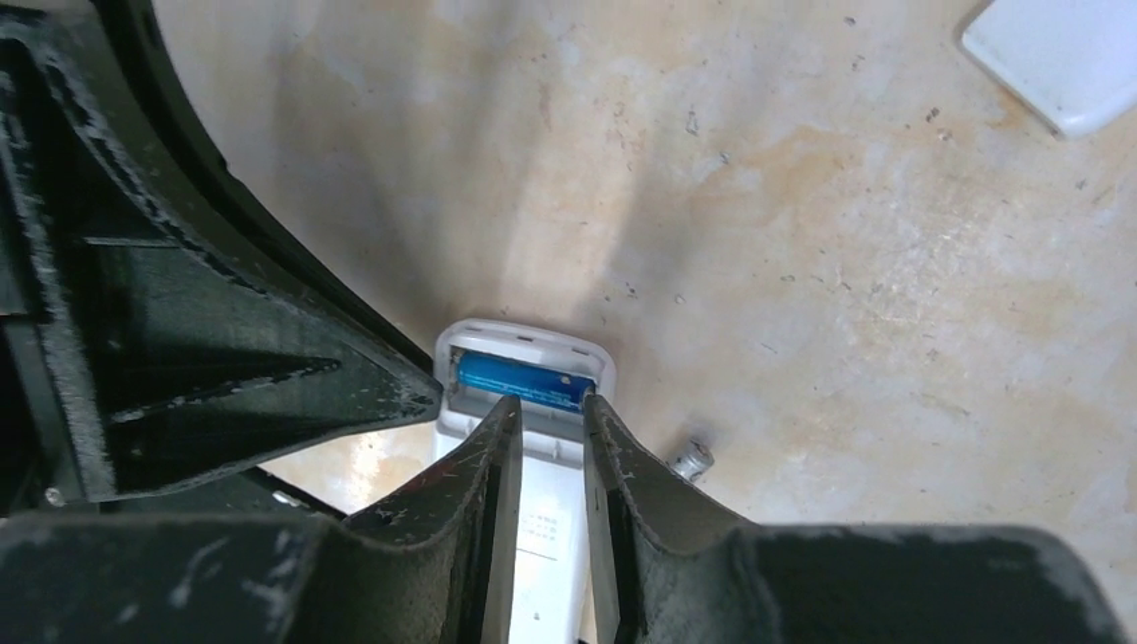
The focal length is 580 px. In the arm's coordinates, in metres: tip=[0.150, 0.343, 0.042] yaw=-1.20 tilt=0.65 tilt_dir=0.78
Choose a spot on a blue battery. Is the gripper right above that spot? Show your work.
Blue battery: pixel (507, 376)
Where the gripper would land: (570, 384)
Error right in the picture ≈ -0.019 m
Error up in the picture ≈ 0.001 m
Picture right, in the arm's axes = (cos(yaw), sin(yaw)) = (cos(-1.20), sin(-1.20)) = (0.362, -0.932)
Picture up, in the arm's axes = (-sin(yaw), cos(yaw)) = (0.932, 0.362)
Move = error right × picture right + error up × picture up = -0.019 × (0.362, -0.932) + 0.001 × (0.932, 0.362) = (-0.006, 0.018) m
Goal = tip + move = (0.150, 0.343) + (-0.006, 0.018) = (0.144, 0.361) m
Distance to move = √((-0.006)² + 0.018²) = 0.019 m
Lined up (within 0.02 m)? 0.019 < 0.02, so yes
